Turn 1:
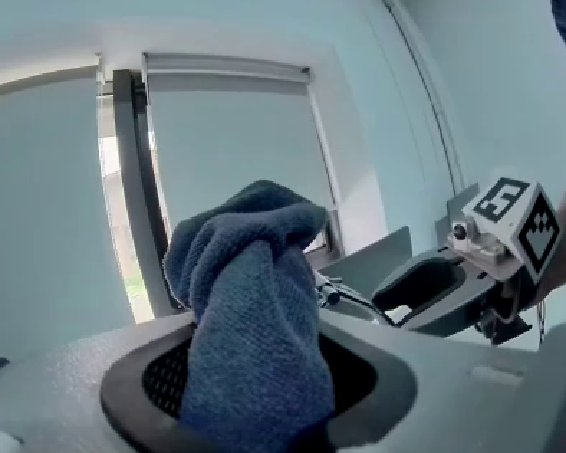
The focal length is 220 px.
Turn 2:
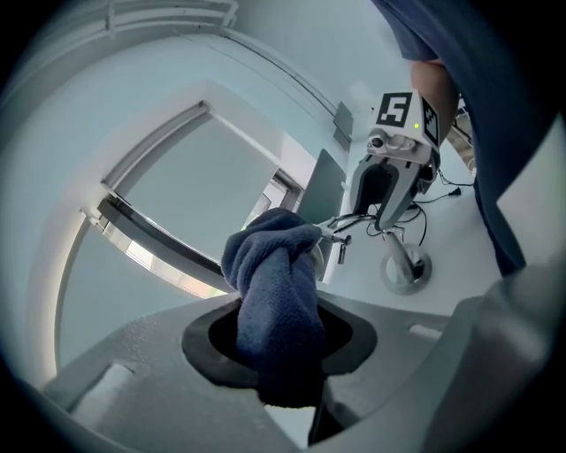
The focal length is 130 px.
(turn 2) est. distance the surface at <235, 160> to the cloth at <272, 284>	30.9 in.
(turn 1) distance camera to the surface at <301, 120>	34.6 in.
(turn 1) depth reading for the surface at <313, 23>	28.3 in.
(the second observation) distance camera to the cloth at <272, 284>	2.8 in.
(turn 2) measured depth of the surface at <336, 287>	17.8 in.
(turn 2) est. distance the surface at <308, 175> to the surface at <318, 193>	13.9 in.
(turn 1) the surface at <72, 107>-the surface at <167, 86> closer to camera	The surface at <72, 107>.
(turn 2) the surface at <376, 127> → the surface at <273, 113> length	31.4 in.
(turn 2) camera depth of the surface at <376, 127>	5.4 in.
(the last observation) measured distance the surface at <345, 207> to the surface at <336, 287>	15.6 in.
